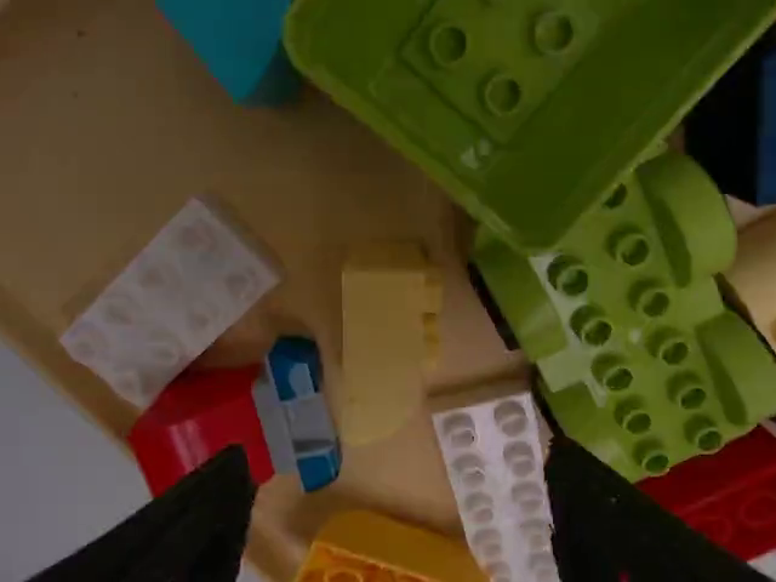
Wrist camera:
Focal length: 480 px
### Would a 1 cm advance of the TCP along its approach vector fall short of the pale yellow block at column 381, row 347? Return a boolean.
true

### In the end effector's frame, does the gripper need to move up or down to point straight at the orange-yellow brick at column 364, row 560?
down

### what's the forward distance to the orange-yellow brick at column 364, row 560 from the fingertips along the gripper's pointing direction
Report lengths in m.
0.030 m

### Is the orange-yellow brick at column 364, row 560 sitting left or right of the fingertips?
left

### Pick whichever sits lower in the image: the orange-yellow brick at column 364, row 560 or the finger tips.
the orange-yellow brick at column 364, row 560

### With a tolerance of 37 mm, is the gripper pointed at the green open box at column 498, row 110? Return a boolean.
false

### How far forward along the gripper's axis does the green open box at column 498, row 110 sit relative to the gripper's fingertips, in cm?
4.6 cm

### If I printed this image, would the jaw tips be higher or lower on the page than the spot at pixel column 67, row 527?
higher

